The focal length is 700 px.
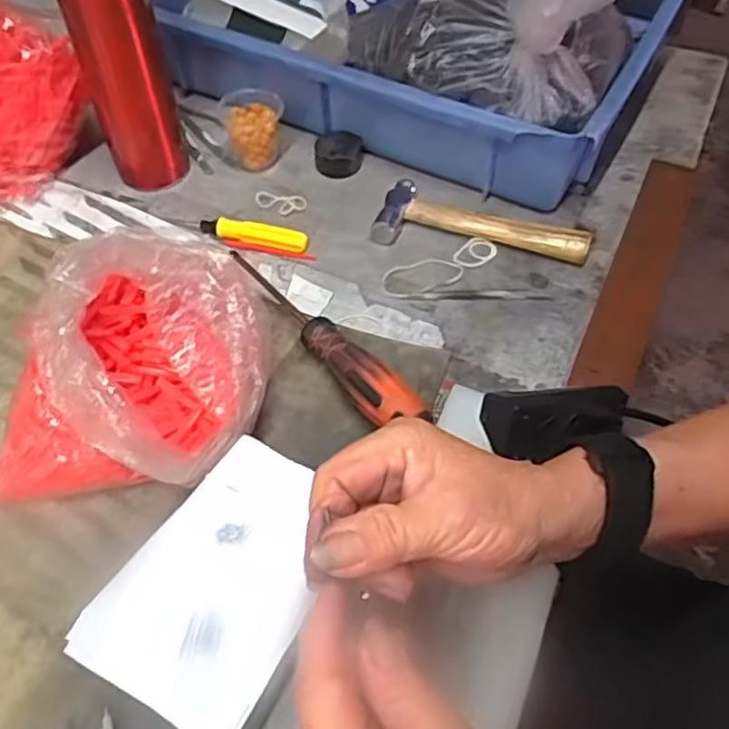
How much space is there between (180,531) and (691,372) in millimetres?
1107

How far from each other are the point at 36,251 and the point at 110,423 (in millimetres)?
236

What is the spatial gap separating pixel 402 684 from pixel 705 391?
1.15 m

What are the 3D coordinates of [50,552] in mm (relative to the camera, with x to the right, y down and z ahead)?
(-175, 105, 389)

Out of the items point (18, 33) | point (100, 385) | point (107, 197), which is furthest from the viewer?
point (107, 197)

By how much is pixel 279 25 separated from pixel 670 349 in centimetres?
97.9

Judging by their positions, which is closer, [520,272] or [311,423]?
[311,423]

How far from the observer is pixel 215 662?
315 millimetres

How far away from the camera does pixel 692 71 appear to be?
2.149ft

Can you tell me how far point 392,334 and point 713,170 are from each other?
1.39 meters

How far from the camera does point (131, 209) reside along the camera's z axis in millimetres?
545

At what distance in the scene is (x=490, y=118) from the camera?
494 mm

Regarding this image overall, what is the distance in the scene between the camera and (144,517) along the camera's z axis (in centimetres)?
39.7

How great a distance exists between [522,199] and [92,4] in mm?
335

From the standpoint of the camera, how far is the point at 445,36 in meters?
0.51

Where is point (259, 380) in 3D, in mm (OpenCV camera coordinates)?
(-59, 9, 394)

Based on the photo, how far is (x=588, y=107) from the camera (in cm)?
50.0

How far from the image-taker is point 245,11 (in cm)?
56.9

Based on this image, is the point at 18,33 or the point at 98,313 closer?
the point at 98,313

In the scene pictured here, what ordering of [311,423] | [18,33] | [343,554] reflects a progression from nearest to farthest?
[343,554] < [311,423] < [18,33]

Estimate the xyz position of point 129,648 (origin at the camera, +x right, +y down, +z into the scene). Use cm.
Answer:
(-10.7, 12.9, 31.8)

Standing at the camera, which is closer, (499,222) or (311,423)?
(311,423)

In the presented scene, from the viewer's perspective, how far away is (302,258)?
1.717 feet
